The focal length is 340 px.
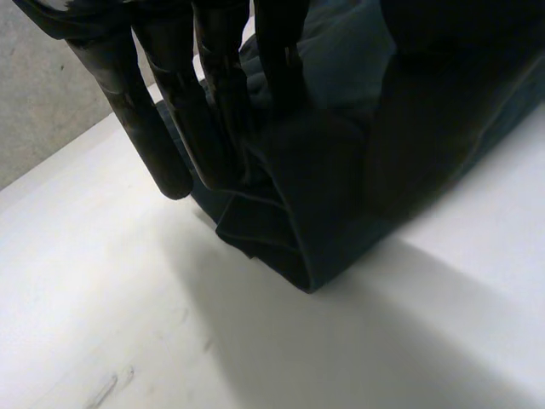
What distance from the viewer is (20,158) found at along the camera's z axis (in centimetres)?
55.7

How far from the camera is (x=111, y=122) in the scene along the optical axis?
54.8 centimetres

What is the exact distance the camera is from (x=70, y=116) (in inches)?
22.55

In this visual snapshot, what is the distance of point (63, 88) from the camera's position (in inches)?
21.81

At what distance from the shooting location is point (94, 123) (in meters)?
0.60

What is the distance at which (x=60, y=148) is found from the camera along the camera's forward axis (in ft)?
1.91
